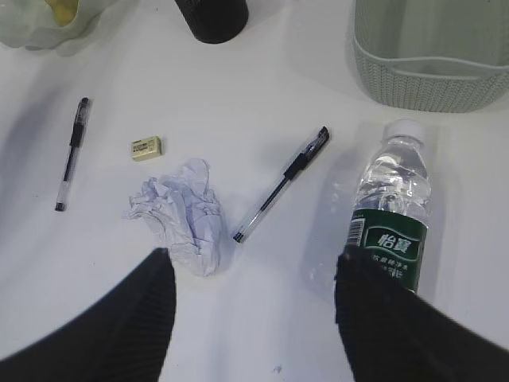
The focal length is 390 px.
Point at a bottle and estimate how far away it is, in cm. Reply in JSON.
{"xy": [391, 210], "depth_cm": 31.2}
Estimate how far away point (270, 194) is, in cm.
40.4
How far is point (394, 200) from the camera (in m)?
0.316
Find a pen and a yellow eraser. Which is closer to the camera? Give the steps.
Pen: at (313, 147), depth ~ 40.3 cm
Yellow eraser: at (145, 149), depth ~ 45.0 cm
Depths: 40.3 < 45.0
Closer to the camera: pen
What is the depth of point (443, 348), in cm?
6.8
